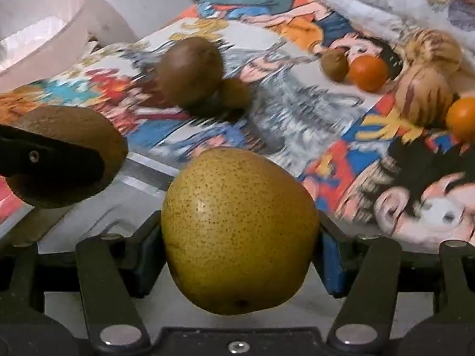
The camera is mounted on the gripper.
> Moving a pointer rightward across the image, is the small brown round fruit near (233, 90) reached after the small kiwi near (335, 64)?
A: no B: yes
A: no
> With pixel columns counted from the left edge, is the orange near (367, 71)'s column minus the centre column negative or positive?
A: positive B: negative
A: positive
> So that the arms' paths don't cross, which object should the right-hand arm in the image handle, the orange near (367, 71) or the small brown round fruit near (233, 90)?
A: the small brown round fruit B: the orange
B: the orange
